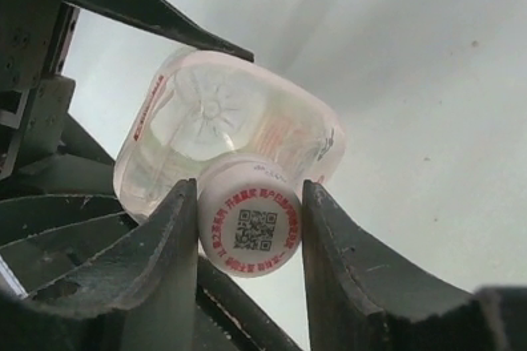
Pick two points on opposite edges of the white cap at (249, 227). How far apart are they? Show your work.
Actual size ≈ 3.3 cm
Endpoints: (249, 154), (249, 275)
Apparent size = 275 - 154 = 121 px
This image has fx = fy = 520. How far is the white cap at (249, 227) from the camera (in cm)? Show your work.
Distance from the camera = focal length × actual size / apparent size = 520 × 3.3 / 121 = 14.2 cm
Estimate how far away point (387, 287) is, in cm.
7.6
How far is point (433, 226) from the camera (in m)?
0.354
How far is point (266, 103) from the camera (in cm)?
19.1
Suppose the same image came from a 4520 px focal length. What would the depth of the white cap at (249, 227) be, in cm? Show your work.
Distance from the camera = focal length × actual size / apparent size = 4520 × 3.3 / 121 = 123.3 cm
